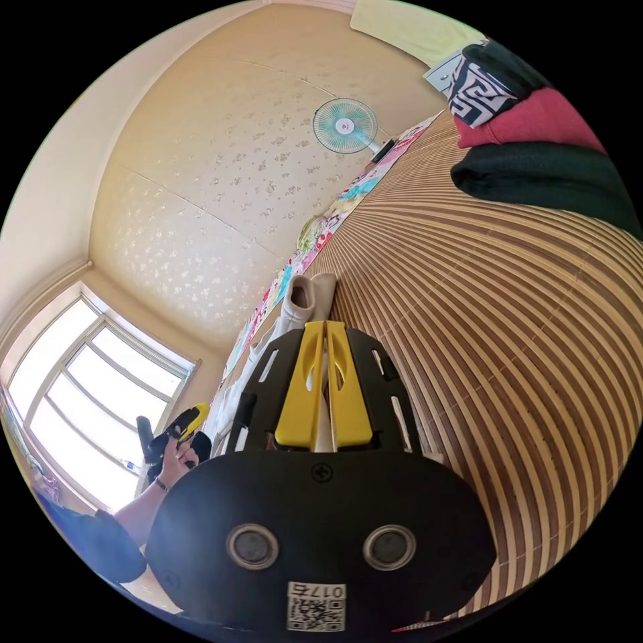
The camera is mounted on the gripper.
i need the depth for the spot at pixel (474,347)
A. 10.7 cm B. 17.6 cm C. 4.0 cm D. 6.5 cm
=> A. 10.7 cm
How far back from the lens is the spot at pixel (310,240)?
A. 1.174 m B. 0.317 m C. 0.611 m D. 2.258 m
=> A. 1.174 m
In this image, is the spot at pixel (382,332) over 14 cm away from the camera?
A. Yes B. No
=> A. Yes
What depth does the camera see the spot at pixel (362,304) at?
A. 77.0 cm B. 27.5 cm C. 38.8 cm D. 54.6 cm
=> B. 27.5 cm
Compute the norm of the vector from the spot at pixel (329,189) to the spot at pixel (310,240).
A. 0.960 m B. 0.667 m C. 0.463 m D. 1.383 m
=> B. 0.667 m
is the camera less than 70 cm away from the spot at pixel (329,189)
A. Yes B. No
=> B. No
